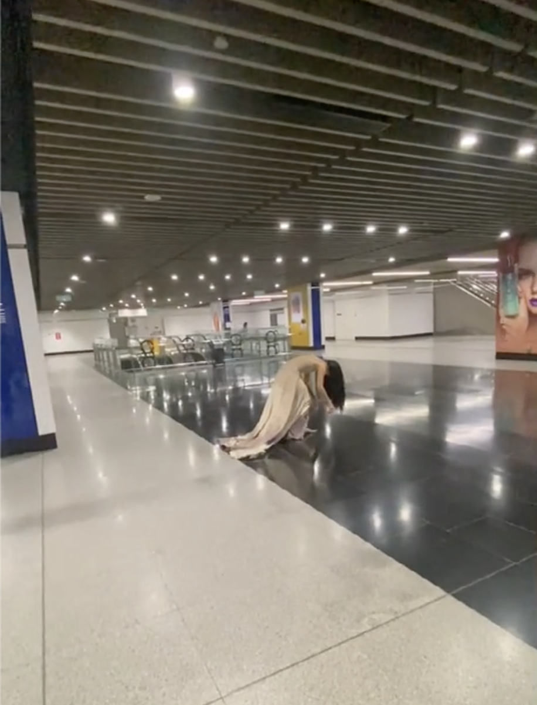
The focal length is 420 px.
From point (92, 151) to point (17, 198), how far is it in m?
1.48

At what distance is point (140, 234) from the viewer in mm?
8406

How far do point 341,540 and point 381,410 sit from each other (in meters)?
4.19

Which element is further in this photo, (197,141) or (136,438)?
(136,438)

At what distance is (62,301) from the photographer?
72.3 ft

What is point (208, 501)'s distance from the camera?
347 cm

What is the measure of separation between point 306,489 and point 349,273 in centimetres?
1423

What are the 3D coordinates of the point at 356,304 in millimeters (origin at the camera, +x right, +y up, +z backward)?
(5529, 3014, -26766)

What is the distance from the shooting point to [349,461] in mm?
4336

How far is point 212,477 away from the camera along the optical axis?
404 centimetres

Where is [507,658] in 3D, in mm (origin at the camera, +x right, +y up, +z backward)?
(980, -1251, -1735)

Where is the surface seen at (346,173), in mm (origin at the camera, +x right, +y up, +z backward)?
(1018, 2347, -5559)

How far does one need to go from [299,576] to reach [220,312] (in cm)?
2799

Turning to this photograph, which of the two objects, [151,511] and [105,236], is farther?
[105,236]

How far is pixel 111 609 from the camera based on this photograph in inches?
86.1

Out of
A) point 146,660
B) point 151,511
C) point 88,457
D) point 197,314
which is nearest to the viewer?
point 146,660

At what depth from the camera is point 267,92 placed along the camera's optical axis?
360 cm

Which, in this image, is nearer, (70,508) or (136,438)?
(70,508)

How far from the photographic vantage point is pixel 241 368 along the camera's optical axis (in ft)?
46.0

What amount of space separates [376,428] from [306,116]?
3.79 m

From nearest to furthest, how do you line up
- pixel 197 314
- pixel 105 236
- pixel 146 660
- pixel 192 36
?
1. pixel 146 660
2. pixel 192 36
3. pixel 105 236
4. pixel 197 314

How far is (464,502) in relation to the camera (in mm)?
3252

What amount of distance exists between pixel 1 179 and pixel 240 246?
5.87m
